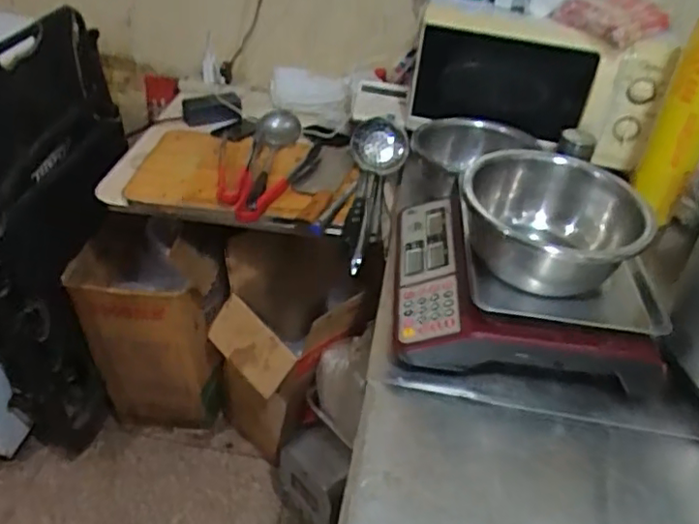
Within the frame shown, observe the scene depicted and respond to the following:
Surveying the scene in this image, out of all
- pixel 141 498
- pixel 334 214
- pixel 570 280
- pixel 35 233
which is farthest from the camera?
pixel 141 498

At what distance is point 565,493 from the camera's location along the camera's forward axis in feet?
2.202

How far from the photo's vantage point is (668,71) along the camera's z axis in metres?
1.084

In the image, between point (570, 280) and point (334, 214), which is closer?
point (570, 280)

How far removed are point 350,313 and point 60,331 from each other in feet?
2.168

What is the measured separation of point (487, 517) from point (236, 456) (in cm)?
109.4

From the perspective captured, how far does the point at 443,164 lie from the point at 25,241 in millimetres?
926

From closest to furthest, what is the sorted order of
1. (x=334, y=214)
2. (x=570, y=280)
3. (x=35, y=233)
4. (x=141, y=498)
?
(x=570, y=280) < (x=334, y=214) < (x=35, y=233) < (x=141, y=498)

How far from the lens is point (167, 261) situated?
1.331 m

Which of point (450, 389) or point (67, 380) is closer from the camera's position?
point (450, 389)

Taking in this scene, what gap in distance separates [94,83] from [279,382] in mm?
840

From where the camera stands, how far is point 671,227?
1.143 meters

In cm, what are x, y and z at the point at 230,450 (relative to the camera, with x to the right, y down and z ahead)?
(-30.8, 49.0, 161.9)

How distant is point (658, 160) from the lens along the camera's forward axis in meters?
1.048

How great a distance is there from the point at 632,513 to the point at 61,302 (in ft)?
4.005

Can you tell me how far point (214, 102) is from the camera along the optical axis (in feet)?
5.082

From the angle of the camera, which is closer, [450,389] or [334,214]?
[450,389]

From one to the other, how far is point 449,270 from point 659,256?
563mm

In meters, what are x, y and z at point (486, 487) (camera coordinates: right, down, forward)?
(0.147, 0.242, 0.666)

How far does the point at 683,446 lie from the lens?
747 mm

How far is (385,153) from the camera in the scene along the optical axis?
4.175 feet

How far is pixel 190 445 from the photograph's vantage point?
1.627 m

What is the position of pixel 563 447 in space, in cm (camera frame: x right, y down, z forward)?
(25.2, 21.8, 73.2)
